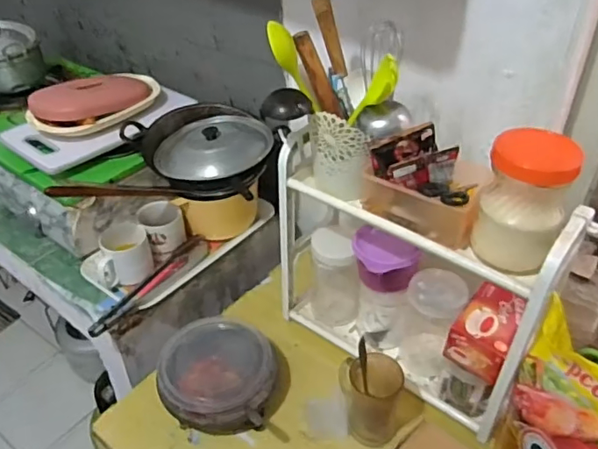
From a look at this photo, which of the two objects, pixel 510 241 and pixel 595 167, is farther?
pixel 595 167

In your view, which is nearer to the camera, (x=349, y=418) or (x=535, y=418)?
(x=535, y=418)

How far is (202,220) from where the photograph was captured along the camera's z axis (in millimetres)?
1105

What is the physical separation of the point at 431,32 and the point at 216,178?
46.5 centimetres

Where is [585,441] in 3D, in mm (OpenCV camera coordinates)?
(331, 251, 629)

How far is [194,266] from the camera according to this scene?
107.8cm

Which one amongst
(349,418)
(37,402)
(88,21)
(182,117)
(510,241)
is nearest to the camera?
(510,241)

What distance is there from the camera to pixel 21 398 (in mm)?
1801

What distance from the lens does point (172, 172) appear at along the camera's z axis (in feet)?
3.36

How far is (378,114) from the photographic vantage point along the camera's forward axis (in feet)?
2.18

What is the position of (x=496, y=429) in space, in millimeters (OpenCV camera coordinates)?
(285, 295, 785)

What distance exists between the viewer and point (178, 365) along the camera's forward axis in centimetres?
87.9

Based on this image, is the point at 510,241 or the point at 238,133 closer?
the point at 510,241

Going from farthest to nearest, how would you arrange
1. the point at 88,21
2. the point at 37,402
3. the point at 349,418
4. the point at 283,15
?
1. the point at 37,402
2. the point at 88,21
3. the point at 283,15
4. the point at 349,418

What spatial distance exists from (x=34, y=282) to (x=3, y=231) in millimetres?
158

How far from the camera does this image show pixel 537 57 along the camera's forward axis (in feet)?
2.43

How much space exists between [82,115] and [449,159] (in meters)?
0.74

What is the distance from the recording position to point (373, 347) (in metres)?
0.96

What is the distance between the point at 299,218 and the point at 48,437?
1096 mm

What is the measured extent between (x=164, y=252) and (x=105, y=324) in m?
0.20

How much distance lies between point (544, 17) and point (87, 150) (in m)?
0.82

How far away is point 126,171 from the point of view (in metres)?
1.05

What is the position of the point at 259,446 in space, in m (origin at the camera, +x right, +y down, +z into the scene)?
(-0.061, 0.342, 0.837)
